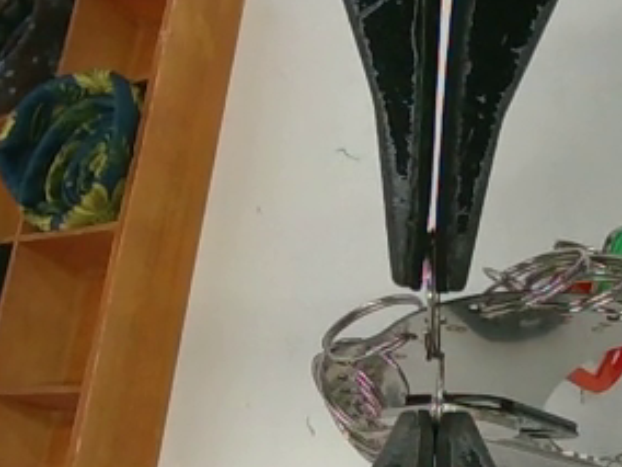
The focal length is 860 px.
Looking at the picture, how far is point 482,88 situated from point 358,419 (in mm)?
85

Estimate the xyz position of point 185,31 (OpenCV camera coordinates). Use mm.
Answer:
(-66, -108, 491)

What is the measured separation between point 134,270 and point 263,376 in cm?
8.5

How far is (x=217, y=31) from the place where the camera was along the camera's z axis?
1.674 ft

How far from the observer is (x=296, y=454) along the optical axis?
385 mm

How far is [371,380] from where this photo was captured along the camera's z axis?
0.170 metres

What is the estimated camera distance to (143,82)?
480 mm

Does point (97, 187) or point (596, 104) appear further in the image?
point (97, 187)

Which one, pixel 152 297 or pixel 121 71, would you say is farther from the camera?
pixel 121 71

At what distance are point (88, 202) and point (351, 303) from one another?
0.147m

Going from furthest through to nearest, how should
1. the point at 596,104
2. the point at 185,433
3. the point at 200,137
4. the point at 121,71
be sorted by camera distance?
the point at 121,71 > the point at 200,137 > the point at 185,433 > the point at 596,104

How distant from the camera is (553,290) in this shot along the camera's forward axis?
15.0 centimetres

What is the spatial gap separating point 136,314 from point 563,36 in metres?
0.243

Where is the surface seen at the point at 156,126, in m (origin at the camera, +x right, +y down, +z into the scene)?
(-0.077, -0.054, 0.466)

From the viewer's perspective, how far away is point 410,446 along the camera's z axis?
0.119 m

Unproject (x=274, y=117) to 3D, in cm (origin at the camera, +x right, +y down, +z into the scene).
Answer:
(-1.8, -6.2, 47.8)

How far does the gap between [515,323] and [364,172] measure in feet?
0.895

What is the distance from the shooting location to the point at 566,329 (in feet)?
0.502

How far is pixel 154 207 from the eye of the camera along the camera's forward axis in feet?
1.501

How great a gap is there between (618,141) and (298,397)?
18.2 centimetres

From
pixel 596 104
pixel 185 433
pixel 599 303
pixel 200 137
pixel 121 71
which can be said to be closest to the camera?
pixel 599 303

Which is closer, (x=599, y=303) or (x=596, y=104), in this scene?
(x=599, y=303)

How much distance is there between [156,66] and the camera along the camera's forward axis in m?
0.473
